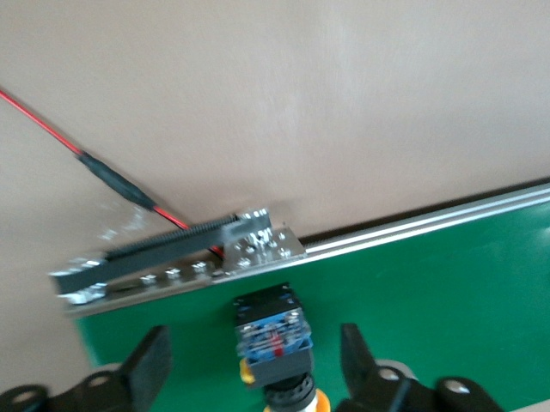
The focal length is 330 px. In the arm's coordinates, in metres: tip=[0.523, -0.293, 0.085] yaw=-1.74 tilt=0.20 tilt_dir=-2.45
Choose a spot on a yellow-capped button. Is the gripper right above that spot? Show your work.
Yellow-capped button: at (272, 339)
Going straight down, the gripper lands at: (256, 335)
Offset right in the image ~ 0.007 m
Offset up in the image ~ 0.000 m
Image right, in the arm's axes = (cos(yaw), sin(yaw)) = (cos(-1.74), sin(-1.74)) = (-0.168, -0.986)
Image up, in the arm's axes = (-sin(yaw), cos(yaw)) = (0.986, -0.168)
Move = offset right * image right + offset up * image up = 0.007 * (-0.168, -0.986) + 0.000 * (0.986, -0.168) = (-0.001, -0.007) m
New position = tip + move = (0.523, -0.293) + (-0.001, -0.007) = (0.522, -0.300) m
Distance to move = sqrt((-0.001)**2 + (-0.007)**2) = 0.007 m
Lined up (within 0.02 m)? 0.007 < 0.02, so yes
